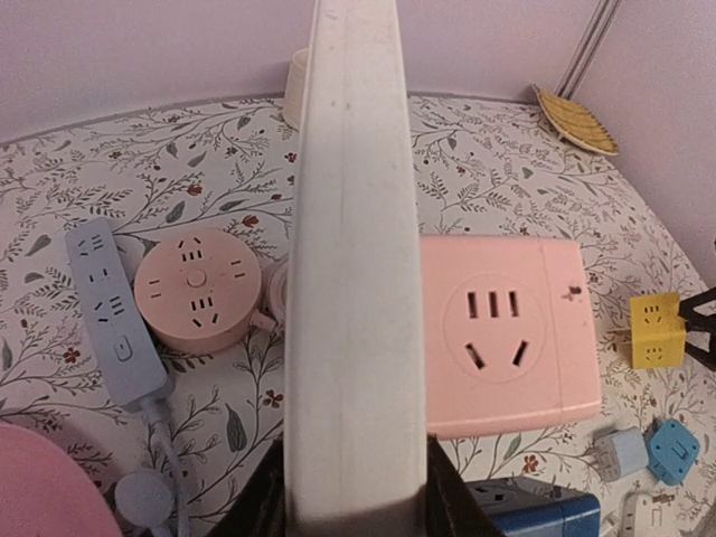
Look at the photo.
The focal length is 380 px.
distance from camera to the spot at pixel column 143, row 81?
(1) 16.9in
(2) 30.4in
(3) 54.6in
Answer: (1)
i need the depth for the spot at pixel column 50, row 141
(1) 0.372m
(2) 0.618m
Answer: (1)
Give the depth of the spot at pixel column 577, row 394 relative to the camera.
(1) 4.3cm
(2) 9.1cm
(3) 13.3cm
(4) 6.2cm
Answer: (2)
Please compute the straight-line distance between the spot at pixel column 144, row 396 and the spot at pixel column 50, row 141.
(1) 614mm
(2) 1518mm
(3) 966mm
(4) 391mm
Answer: (4)
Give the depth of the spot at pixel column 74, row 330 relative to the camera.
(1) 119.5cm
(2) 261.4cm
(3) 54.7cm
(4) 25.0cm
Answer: (4)
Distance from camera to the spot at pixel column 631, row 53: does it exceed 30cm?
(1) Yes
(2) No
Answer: (1)
